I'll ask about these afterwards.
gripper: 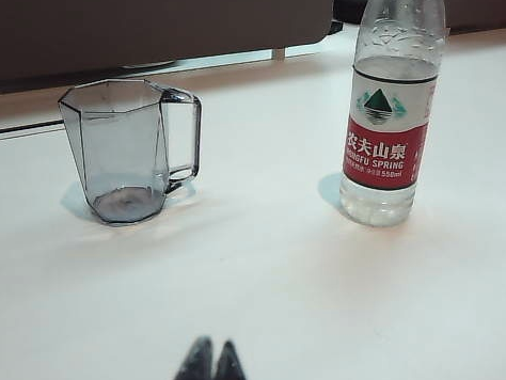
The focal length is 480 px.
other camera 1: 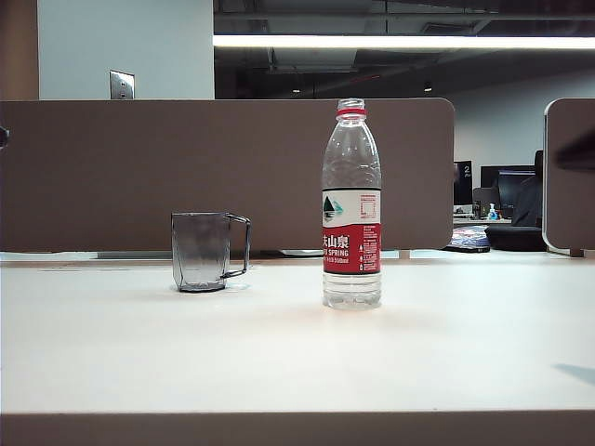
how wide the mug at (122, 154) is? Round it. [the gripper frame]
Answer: 11 centimetres
